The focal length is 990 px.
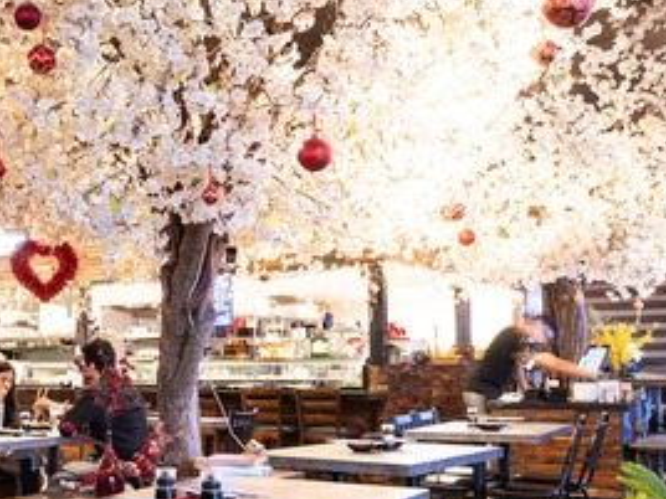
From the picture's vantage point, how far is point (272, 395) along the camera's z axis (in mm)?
10188

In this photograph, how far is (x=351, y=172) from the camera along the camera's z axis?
15.0 ft

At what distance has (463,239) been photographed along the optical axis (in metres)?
6.48

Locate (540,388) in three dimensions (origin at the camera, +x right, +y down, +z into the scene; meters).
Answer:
(1.78, 1.28, 9.52)

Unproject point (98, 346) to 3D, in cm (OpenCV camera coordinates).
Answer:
(-114, 47, 472)

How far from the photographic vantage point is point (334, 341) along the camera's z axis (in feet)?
38.3

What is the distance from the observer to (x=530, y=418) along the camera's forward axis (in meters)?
8.57

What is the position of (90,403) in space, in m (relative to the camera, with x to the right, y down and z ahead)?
(-1.41, 0.90, 5.63)

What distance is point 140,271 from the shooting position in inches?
180

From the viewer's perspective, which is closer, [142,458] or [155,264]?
[142,458]

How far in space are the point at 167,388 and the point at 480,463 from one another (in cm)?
247

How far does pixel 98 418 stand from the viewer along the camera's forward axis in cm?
559

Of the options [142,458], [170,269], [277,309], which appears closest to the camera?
[142,458]

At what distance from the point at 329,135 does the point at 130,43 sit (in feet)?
3.06

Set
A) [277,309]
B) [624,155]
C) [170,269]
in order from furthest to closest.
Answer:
[277,309]
[624,155]
[170,269]

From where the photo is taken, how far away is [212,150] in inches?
139

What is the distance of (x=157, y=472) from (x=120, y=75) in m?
1.41

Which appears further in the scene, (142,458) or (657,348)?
(657,348)

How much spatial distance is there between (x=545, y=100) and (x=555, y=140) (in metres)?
1.22

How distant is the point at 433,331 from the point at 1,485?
8.13m

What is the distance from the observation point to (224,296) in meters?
11.4

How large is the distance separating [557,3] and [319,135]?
0.92 metres

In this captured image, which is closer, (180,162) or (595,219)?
(180,162)
